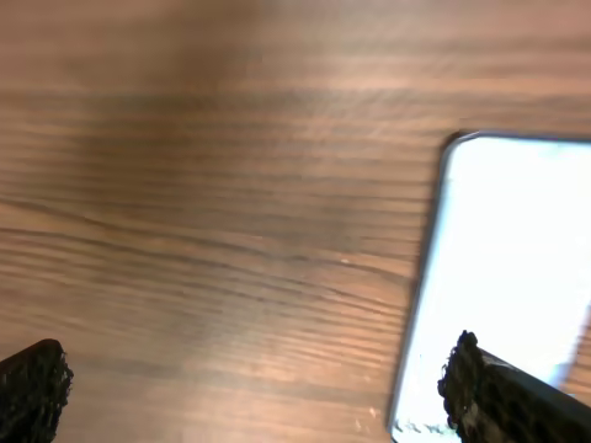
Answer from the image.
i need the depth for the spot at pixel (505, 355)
191 millimeters.

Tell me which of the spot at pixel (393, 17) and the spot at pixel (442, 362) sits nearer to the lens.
The spot at pixel (393, 17).

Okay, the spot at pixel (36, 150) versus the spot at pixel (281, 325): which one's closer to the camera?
The spot at pixel (36, 150).

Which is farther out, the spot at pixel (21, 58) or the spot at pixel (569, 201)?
The spot at pixel (569, 201).

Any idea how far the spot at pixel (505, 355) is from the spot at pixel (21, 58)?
239 millimeters.

